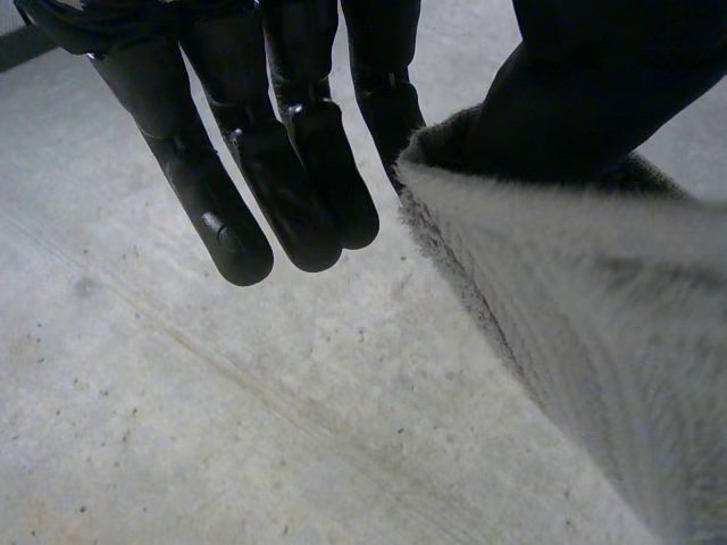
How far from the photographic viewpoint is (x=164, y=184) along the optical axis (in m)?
0.972

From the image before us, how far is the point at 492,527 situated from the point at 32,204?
105.6cm

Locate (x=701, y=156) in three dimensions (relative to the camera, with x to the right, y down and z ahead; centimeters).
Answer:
(84.9, -30.4, 111.4)

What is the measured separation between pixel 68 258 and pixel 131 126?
392mm

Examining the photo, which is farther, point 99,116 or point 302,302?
point 99,116

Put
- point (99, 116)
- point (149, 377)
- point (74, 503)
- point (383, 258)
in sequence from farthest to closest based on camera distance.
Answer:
1. point (99, 116)
2. point (383, 258)
3. point (149, 377)
4. point (74, 503)

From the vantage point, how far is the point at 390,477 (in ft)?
2.192

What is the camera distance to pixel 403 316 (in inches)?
32.33

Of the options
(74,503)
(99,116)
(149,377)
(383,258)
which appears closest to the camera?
(74,503)

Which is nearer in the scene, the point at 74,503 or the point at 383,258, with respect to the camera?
the point at 74,503

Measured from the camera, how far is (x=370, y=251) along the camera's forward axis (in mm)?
899

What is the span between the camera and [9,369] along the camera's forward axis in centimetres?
72.9

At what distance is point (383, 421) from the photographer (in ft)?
2.338

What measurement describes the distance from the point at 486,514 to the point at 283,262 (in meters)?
0.553

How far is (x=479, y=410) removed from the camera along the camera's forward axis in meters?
0.730

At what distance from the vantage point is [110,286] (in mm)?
826

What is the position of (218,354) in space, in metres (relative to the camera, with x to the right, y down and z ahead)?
(-0.250, 0.135, 0.763)

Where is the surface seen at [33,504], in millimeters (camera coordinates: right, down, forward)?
(-467, 323, 625)

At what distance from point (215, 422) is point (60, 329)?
33.4 centimetres

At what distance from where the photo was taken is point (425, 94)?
1.127m

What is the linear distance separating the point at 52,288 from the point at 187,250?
247mm

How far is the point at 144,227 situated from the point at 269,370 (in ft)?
1.370
